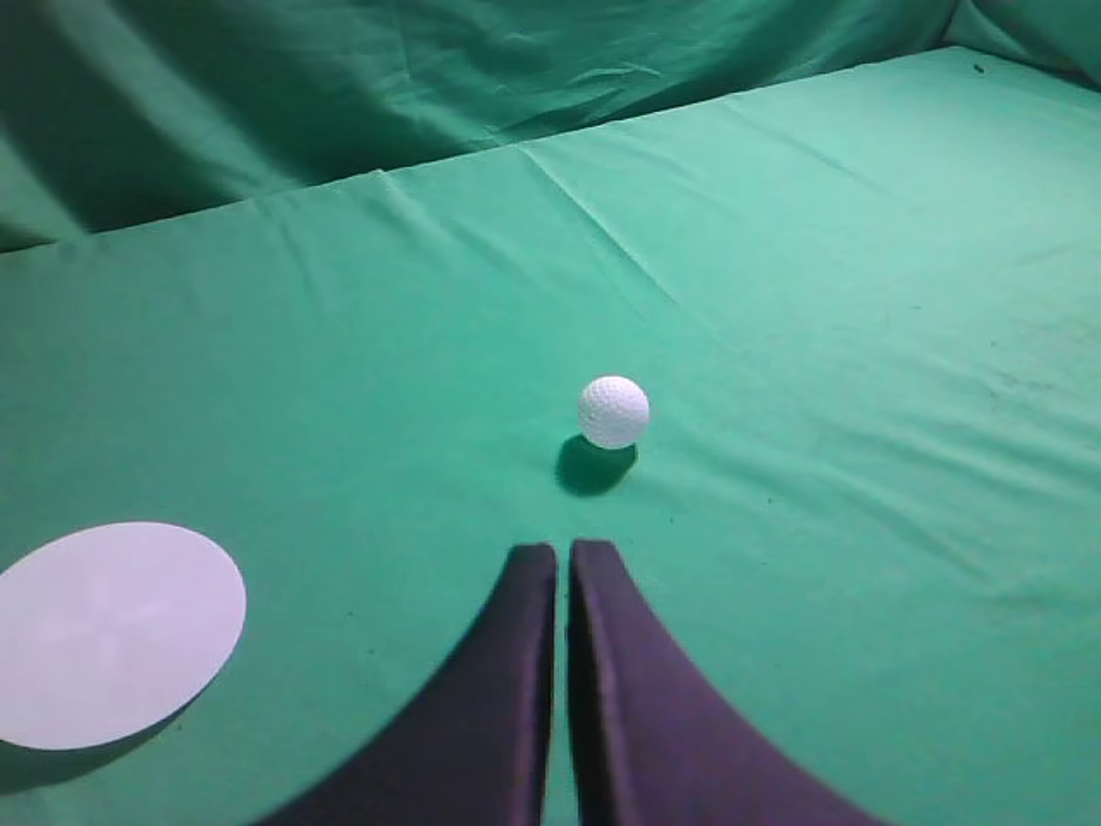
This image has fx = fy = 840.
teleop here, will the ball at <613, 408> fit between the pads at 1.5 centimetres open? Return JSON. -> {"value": false}
